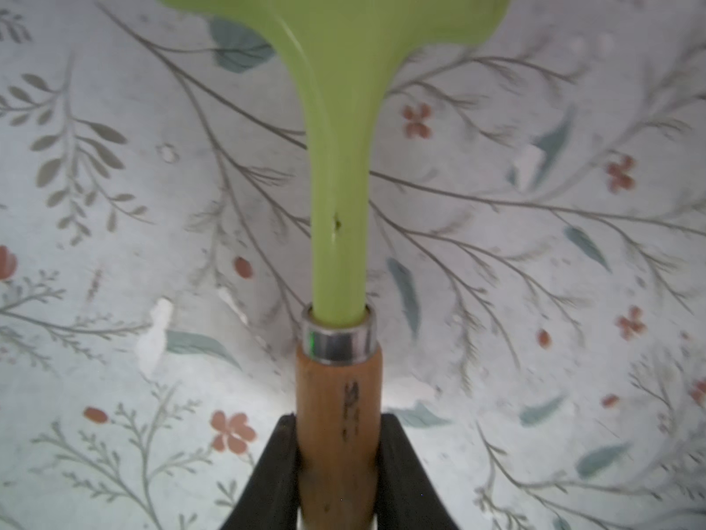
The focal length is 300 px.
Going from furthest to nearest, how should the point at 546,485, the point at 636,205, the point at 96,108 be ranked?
the point at 546,485 > the point at 636,205 > the point at 96,108

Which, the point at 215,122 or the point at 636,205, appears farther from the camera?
the point at 636,205

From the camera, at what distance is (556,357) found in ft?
0.418

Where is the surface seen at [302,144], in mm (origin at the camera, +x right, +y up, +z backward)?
(-17, 38, -99)

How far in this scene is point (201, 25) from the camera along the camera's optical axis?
3.48 inches

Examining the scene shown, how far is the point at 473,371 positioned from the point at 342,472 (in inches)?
2.95

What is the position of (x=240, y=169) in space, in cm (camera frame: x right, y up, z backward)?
(-3.8, 3.0, -9.8)

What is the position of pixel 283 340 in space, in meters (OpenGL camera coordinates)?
(-0.026, -0.026, -0.111)

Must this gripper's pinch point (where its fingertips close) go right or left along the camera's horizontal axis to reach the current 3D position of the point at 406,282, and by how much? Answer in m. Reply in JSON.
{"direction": "right", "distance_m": 0.022}

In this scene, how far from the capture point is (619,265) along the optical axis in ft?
0.403

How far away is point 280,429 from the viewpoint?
8.3 cm

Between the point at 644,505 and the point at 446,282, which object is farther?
the point at 644,505

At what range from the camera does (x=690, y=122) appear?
0.378 feet

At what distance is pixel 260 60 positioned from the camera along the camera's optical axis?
9.2 centimetres

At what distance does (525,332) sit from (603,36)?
10.3 cm

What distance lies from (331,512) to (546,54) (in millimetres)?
147

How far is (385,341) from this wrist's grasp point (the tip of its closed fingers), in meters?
0.033

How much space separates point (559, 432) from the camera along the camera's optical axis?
13.5 cm

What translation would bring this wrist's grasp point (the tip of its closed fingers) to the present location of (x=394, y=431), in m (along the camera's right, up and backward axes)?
(0.014, 0.008, 0.015)

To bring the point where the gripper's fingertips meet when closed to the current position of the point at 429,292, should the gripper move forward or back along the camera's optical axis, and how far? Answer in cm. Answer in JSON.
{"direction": "forward", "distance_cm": 1.9}

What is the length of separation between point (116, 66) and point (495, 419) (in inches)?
7.20

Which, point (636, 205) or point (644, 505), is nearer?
point (636, 205)

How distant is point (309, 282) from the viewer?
108 millimetres

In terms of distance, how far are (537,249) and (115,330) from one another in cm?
15.8

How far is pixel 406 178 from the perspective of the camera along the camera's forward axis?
0.105 metres

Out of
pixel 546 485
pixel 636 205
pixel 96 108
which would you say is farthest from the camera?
pixel 546 485

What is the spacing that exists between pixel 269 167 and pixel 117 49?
0.176 feet
